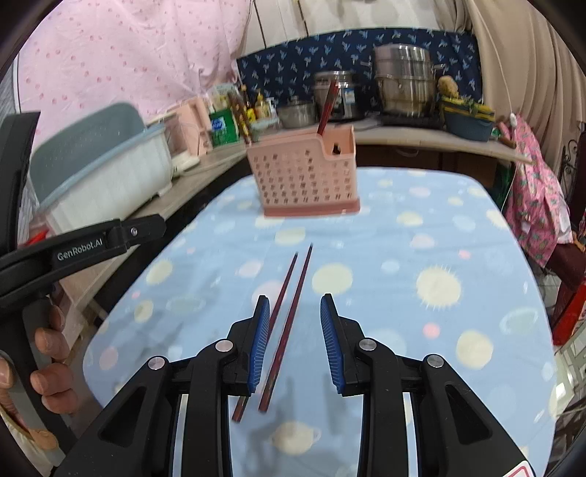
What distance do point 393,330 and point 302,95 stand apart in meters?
1.372

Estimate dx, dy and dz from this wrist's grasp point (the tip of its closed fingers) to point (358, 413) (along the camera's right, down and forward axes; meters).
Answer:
(0.055, 0.110, 0.026)

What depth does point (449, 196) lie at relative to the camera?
377mm

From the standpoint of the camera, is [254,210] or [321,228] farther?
[254,210]

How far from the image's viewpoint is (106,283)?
13.37 inches

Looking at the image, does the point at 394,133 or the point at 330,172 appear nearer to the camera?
the point at 330,172

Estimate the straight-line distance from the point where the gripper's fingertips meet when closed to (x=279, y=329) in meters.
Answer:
0.129

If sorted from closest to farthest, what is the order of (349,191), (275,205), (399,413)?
(399,413) → (349,191) → (275,205)

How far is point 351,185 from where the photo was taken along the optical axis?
36.6cm

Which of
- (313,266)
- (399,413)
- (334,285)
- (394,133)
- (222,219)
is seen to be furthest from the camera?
(394,133)

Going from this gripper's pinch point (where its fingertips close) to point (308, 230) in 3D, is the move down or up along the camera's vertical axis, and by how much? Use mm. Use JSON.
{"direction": "up", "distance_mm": 63}

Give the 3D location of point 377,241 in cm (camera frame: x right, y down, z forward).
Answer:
(12.3, -0.7, 32.1)

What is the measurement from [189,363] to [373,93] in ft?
4.544

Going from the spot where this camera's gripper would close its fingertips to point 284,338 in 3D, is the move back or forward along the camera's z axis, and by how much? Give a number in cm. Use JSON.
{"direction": "forward", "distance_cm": 10.3}

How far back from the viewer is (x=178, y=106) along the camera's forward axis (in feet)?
2.171

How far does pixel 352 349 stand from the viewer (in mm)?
77

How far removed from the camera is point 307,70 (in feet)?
3.322

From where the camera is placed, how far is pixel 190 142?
725 mm

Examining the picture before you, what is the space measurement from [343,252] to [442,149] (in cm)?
70.4

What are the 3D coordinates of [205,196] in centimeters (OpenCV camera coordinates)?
(-25.7, -14.6, 61.1)

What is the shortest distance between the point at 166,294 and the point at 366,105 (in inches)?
52.23

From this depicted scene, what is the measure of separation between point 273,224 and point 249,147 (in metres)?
0.146

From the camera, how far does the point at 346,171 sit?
352 millimetres

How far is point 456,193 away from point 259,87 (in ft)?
4.324

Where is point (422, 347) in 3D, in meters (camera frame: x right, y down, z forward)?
(0.129, 0.101, 0.186)

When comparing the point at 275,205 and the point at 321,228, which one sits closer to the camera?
the point at 321,228

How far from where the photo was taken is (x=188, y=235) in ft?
1.493
